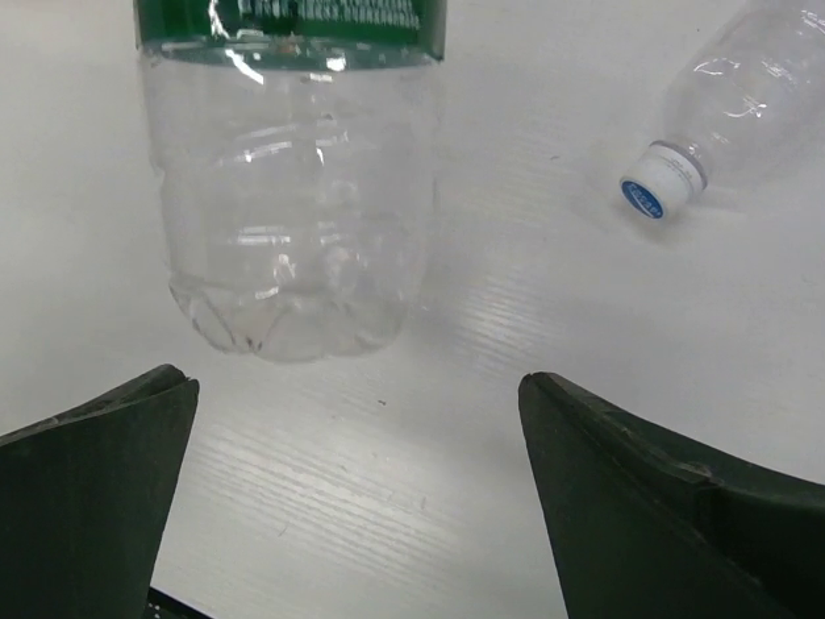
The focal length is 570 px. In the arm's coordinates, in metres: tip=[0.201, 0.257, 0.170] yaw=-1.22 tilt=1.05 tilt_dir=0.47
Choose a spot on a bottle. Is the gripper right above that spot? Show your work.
Bottle: at (792, 53)
Where the gripper would land: (418, 397)
Gap right in the picture ≈ 0.173 m
Gap up in the picture ≈ 0.149 m
Picture right, in the arm's axes = (cos(yaw), sin(yaw)) = (cos(-1.22), sin(-1.22)) = (0.344, -0.939)
Picture up, in the arm's axes = (-sin(yaw), cos(yaw)) = (0.939, 0.344)
Move = gap right × picture right + gap up × picture up = 0.173 × (0.344, -0.939) + 0.149 × (0.939, 0.344) = (0.199, -0.111) m
New position = tip + move = (0.201, 0.257) + (0.199, -0.111) = (0.400, 0.146) m
Distance to move = √(0.199² + (-0.111)²) = 0.228 m
Lined up (within 0.02 m)? 0.228 ≥ 0.02, so no
